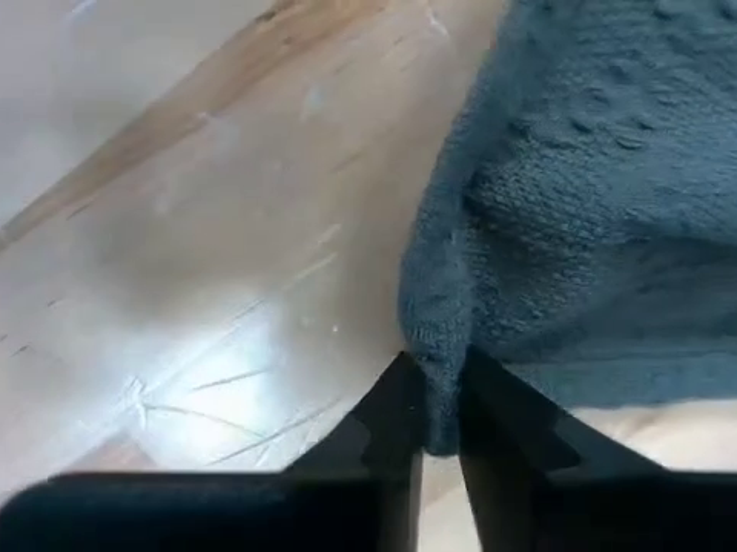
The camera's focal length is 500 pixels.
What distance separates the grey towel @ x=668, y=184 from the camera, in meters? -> 0.095 meters.
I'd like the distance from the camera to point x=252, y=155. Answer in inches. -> 3.8 inches.
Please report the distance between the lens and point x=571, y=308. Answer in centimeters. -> 10.1 centimeters.
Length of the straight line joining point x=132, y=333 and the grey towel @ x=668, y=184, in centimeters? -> 11.4 centimeters.
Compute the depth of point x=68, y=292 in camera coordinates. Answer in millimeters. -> 105 millimeters.
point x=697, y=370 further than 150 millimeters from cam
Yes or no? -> No.
